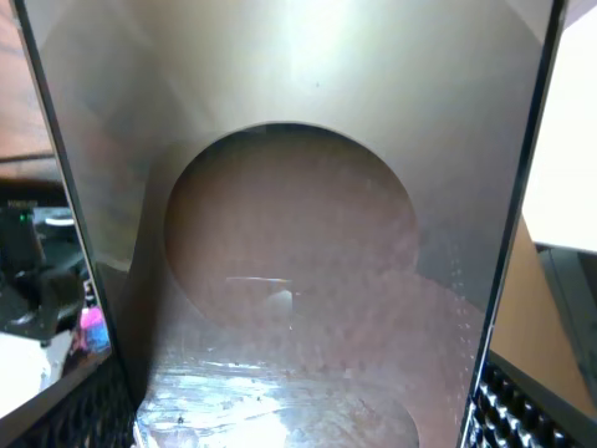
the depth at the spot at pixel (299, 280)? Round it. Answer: Roughly 3 inches from the viewpoint.
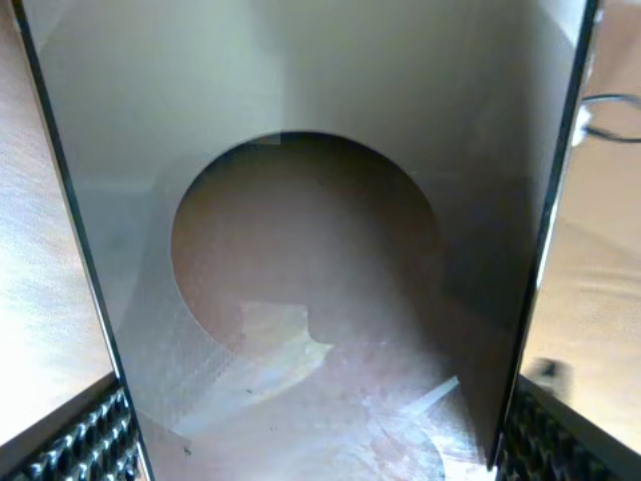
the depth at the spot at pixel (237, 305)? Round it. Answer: Roughly 3 inches from the viewpoint.
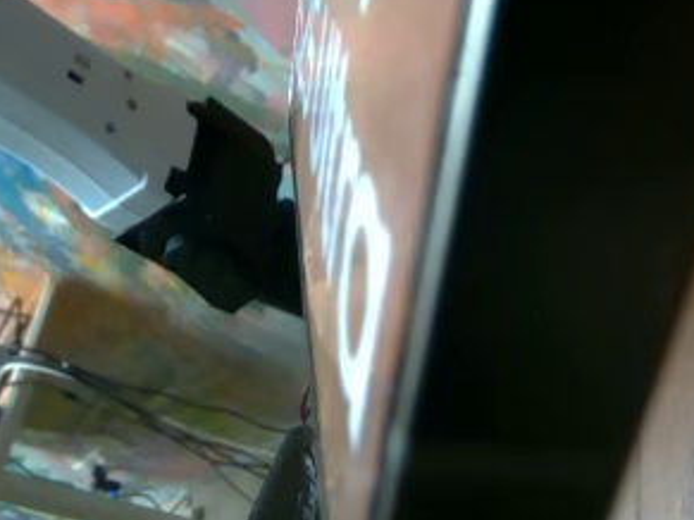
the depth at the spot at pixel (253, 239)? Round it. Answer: Roughly 16 inches from the viewpoint.
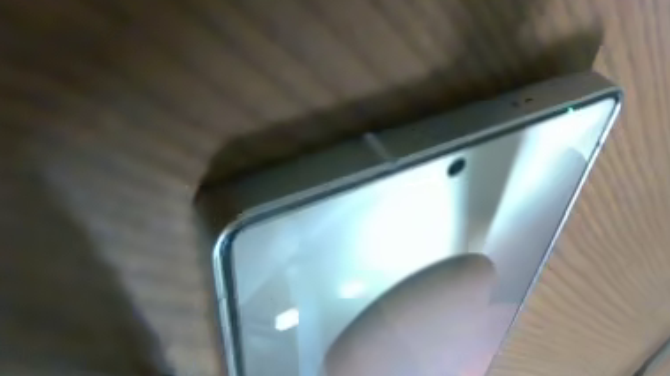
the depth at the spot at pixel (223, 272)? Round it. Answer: Roughly 3 inches from the viewpoint.
